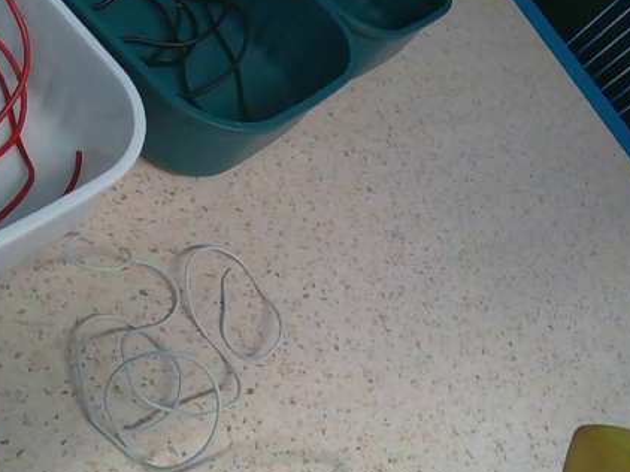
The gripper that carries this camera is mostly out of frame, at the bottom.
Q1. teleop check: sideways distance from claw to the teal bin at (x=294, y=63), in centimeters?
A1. Right 1.2 centimeters.

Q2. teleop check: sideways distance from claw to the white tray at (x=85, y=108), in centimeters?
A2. Left 9.9 centimeters.

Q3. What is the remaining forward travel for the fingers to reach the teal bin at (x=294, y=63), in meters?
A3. 0.353 meters.

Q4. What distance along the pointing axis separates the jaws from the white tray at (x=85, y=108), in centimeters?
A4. 22.7 centimeters.

